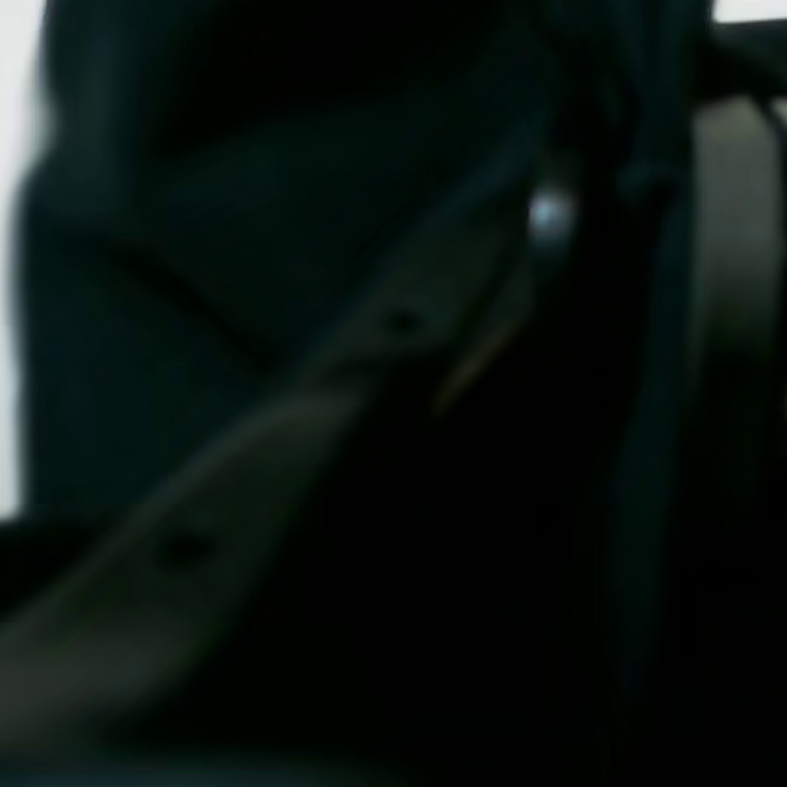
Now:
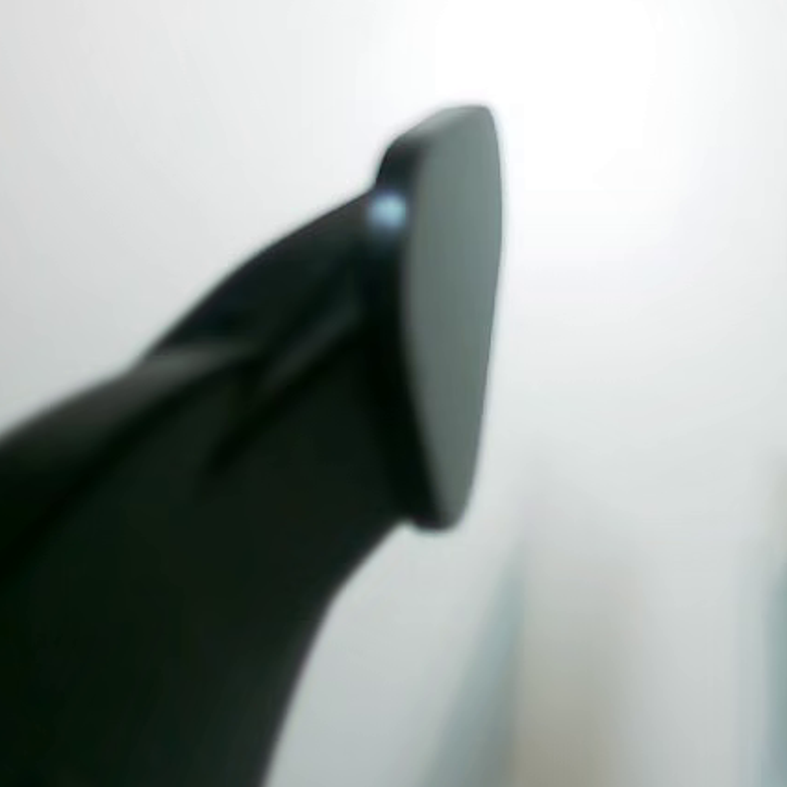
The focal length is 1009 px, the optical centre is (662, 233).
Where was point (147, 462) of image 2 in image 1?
on the gripper
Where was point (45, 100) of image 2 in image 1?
out of view
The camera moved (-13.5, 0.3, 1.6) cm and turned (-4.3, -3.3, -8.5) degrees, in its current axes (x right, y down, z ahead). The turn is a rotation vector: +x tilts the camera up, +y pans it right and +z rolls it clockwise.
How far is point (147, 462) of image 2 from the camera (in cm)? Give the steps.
In image 1: it moves with the camera, so can't triangulate
Estimated depth ≈ 6.3 cm
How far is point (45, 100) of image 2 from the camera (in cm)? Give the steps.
In image 1: out of view, so can't triangulate
Estimated depth ≈ 19.8 cm
